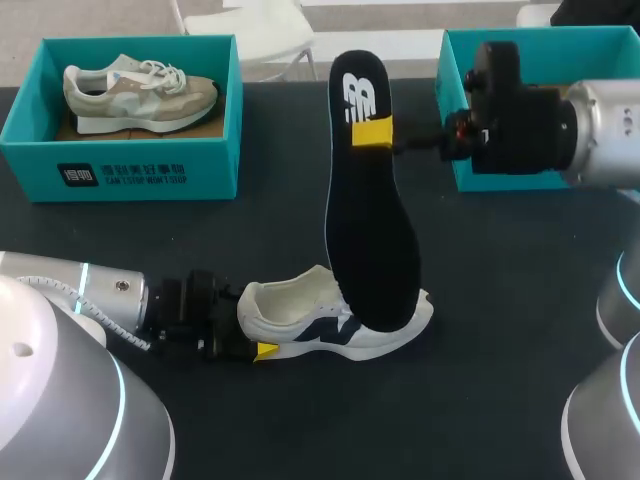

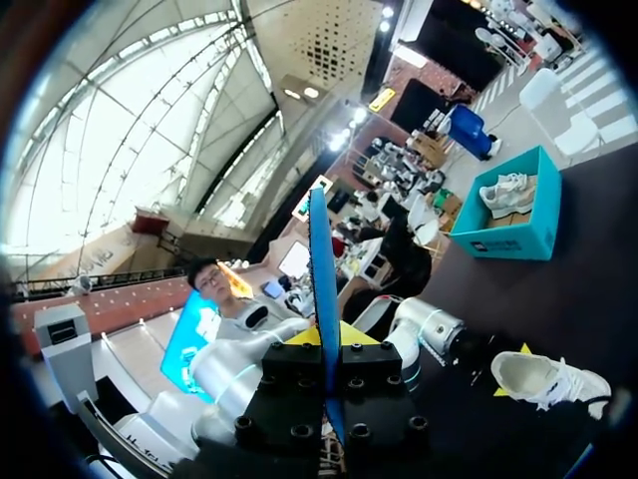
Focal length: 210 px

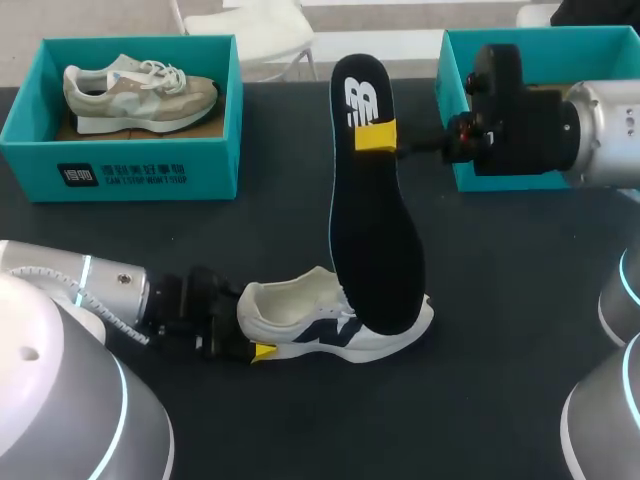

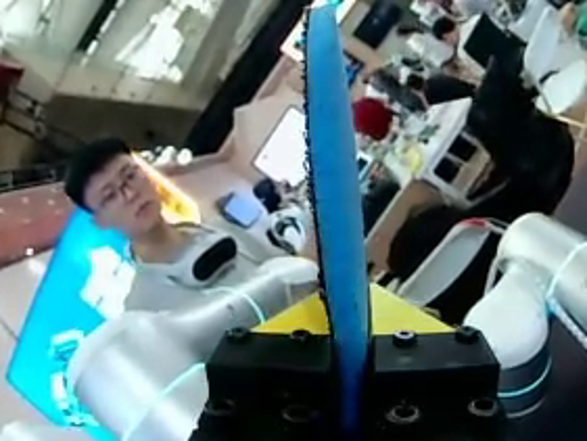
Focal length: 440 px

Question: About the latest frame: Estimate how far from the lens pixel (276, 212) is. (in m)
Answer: 3.33

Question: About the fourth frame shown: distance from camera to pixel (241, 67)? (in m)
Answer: 7.35

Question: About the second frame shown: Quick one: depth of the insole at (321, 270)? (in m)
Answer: 0.09

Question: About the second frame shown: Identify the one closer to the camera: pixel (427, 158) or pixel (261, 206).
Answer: pixel (427, 158)

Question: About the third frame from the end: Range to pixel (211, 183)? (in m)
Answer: 5.31

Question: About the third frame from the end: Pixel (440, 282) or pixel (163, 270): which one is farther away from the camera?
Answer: pixel (163, 270)

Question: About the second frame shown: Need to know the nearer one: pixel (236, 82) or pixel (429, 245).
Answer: pixel (429, 245)

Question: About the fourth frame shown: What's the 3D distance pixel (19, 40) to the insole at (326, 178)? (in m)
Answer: 6.03

